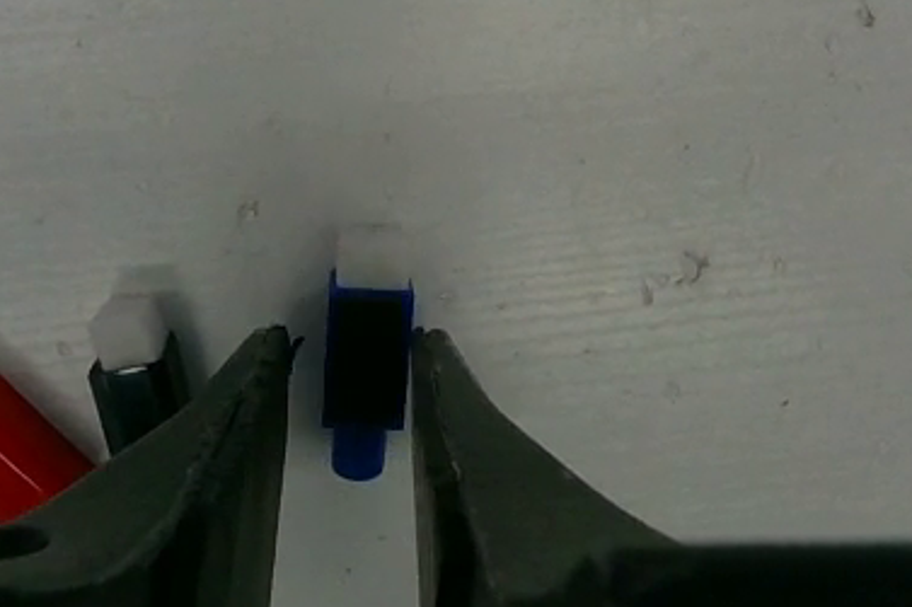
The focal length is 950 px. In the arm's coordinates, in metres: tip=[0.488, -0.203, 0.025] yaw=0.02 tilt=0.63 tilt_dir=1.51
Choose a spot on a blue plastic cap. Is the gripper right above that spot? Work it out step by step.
Blue plastic cap: at (356, 446)
Where the gripper would land: (364, 344)
Error right in the picture ~ -0.001 m
Error up in the picture ~ -0.017 m
Picture right, in the arm's axes = (cos(yaw), sin(yaw)) = (cos(0.02), sin(0.02)) = (1.000, 0.020)
Picture up, in the arm's axes = (-sin(yaw), cos(yaw)) = (-0.020, 1.000)
Move = error right * picture right + error up * picture up = -0.001 * (1.000, 0.020) + (-0.017) * (-0.020, 1.000) = (-0.001, -0.017) m
Target = tip + move = (0.488, -0.203) + (-0.001, -0.017) = (0.487, -0.220) m
Length of the move = sqrt((-0.001)**2 + (-0.017)**2) = 0.017 m
Lined up (within 0.02 m)? 0.017 < 0.02, so yes
